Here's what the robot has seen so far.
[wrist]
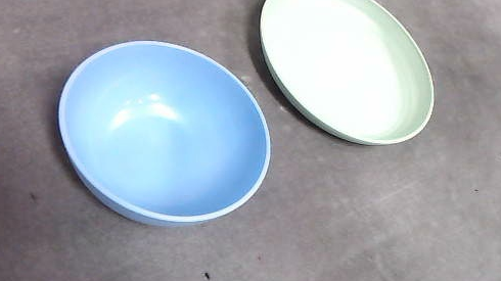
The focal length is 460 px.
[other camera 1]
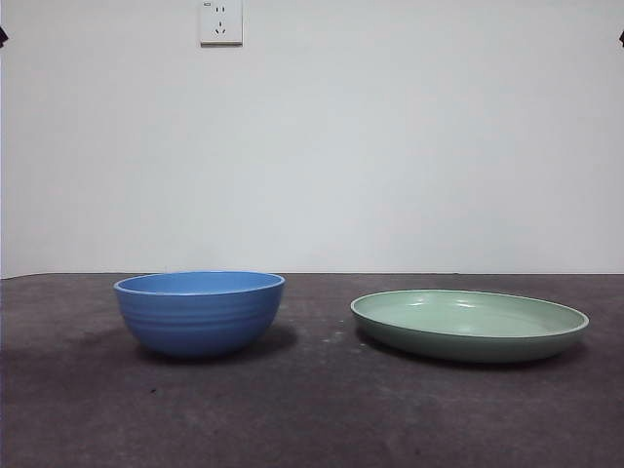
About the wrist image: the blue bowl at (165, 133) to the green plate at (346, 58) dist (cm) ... 23.3
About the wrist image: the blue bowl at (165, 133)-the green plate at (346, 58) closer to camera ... blue bowl
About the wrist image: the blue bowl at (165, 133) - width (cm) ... 13.7
